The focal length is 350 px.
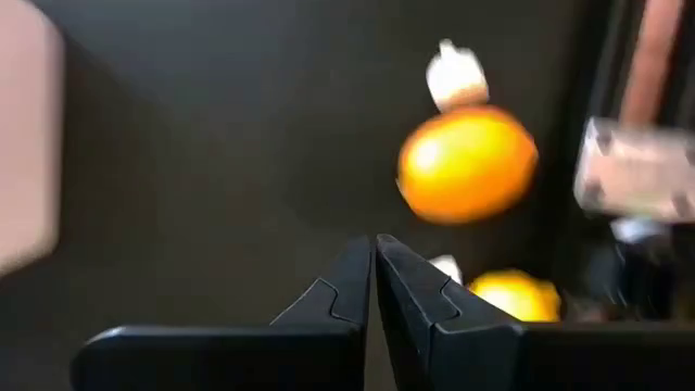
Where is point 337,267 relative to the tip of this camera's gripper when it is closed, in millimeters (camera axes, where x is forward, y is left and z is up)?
(-27, 13, 2)

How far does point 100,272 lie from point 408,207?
0.757ft

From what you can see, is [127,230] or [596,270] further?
[127,230]

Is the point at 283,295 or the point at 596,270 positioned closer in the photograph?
the point at 596,270

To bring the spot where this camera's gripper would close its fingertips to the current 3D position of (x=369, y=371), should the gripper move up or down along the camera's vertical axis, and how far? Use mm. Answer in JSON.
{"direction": "down", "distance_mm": 113}

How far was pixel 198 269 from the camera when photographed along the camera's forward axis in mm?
254

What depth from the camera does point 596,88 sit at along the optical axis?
0.697 feet

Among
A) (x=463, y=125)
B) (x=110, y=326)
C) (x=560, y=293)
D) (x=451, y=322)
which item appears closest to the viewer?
(x=451, y=322)

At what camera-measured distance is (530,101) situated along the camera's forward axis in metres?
0.231

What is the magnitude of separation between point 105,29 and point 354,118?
177 mm

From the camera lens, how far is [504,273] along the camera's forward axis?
24.5 centimetres

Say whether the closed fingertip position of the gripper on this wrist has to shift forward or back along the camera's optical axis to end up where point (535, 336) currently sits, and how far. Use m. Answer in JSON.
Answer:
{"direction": "back", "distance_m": 0.074}

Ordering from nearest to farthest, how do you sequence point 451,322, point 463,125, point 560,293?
point 451,322 < point 463,125 < point 560,293

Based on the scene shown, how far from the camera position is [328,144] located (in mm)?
239

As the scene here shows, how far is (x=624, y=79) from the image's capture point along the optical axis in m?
0.211

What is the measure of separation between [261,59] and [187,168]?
0.298 feet

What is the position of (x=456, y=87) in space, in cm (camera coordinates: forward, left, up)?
(21.9, -6.8, 6.8)

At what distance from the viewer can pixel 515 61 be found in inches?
8.96

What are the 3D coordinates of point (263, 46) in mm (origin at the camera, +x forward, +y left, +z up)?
(232, 56, 100)

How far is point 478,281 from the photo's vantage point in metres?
0.240

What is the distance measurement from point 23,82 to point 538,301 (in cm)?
34.3

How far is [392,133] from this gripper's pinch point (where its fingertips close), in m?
0.143

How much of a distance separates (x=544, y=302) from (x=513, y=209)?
0.065m

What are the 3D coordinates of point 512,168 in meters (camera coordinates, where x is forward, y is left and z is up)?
(0.188, -0.088, 0.015)

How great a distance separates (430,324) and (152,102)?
0.811 ft

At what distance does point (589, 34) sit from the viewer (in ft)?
0.721

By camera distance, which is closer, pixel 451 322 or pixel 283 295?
pixel 451 322
